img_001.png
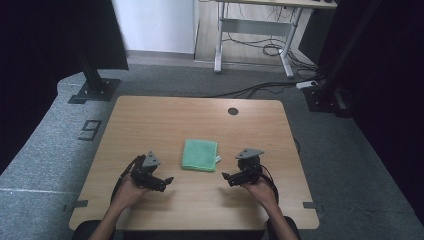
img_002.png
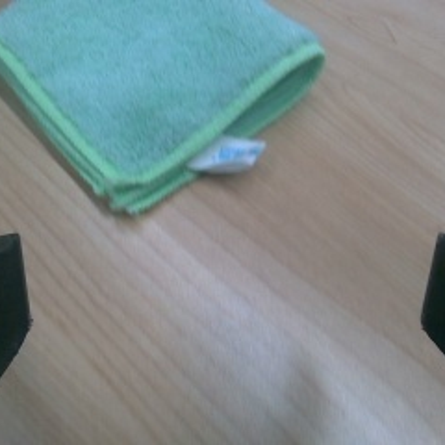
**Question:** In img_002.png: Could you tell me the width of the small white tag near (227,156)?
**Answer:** About 16mm.

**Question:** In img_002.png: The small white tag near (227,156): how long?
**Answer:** That's around 26mm.

